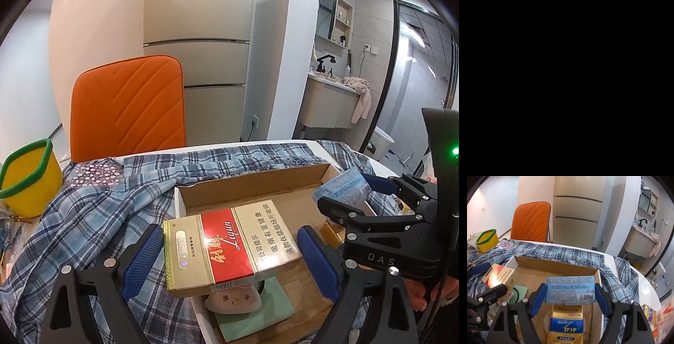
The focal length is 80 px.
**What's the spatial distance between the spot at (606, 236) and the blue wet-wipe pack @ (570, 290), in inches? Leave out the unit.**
48.5

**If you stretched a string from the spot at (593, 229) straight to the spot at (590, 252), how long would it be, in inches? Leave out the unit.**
25.3

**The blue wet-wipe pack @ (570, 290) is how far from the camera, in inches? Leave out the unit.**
4.1

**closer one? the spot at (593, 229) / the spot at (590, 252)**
spot at (590, 252)

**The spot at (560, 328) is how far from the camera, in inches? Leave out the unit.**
3.7

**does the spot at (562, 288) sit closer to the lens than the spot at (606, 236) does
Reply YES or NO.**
YES

